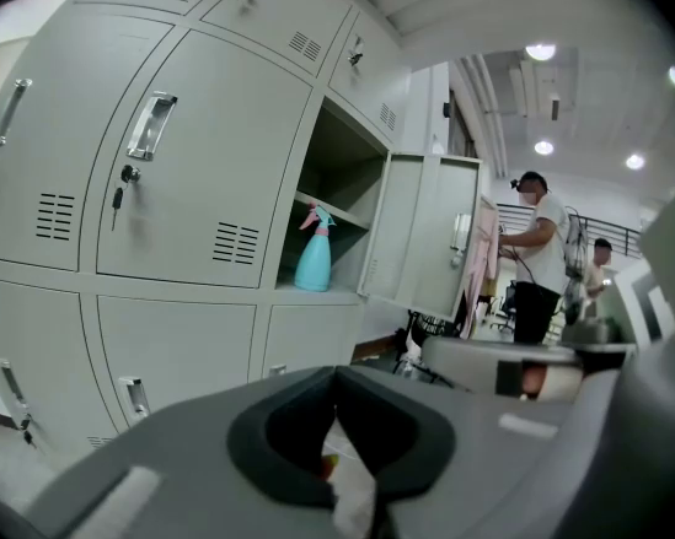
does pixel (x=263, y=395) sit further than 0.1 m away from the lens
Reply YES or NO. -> NO
